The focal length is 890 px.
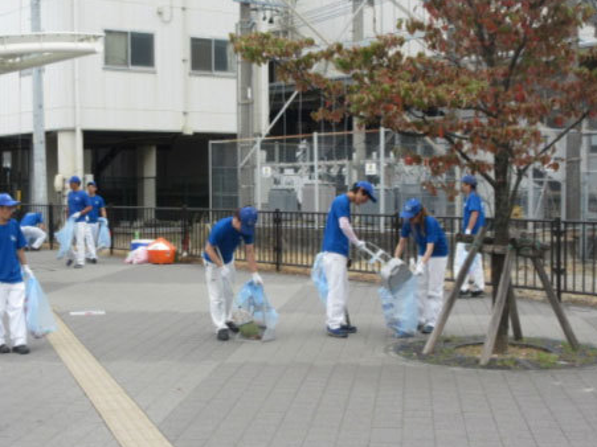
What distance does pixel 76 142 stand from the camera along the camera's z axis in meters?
26.7

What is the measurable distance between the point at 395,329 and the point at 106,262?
9.97 meters

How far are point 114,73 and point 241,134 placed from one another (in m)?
7.59

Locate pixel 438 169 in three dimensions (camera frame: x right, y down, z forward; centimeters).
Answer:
(132, -51, 851)

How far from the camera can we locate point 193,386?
7453 mm

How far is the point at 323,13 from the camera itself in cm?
3180

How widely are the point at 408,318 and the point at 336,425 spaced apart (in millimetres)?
3443

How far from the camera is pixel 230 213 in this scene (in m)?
17.1

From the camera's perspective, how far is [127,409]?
6.70 m

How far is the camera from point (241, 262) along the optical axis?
16.6 m

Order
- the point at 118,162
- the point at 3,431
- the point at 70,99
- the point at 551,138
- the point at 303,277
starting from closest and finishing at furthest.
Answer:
the point at 3,431, the point at 303,277, the point at 551,138, the point at 70,99, the point at 118,162

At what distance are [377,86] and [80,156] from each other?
20.2 metres

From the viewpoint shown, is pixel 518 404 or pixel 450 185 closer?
pixel 518 404

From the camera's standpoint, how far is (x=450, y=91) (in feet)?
25.7

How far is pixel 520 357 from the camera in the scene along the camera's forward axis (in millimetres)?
8409

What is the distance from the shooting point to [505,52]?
8.59 meters

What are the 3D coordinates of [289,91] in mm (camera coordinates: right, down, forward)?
(-356, -5016, 34071)

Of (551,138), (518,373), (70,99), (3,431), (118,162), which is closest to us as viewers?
(3,431)

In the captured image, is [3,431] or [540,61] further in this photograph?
[540,61]

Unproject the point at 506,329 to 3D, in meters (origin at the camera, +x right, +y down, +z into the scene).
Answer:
(1.96, 1.01, 8.53)

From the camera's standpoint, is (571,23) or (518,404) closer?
(518,404)

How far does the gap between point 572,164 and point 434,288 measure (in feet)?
25.3

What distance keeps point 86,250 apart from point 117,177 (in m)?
20.2
